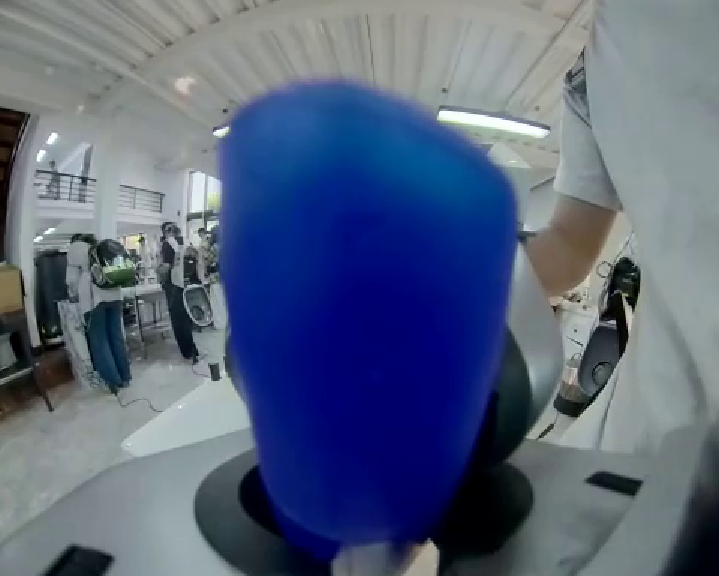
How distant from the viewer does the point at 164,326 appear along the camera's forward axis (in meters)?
2.483

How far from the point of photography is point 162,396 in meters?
1.440

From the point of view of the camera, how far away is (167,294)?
7.209 feet

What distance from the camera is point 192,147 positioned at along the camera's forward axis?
111.44 inches

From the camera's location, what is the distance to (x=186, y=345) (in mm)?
2317

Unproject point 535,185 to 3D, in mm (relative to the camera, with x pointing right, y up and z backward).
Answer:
(3094, 1877, -3271)

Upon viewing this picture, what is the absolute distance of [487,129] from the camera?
2375 mm

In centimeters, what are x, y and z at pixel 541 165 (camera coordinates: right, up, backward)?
(267.4, 186.6, -263.3)

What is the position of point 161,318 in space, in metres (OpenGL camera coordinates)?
(-2.820, -0.390, -2.612)

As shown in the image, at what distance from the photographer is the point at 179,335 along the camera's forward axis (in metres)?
2.261

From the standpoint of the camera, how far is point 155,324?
2.450 meters

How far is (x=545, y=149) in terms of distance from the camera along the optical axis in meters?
2.421
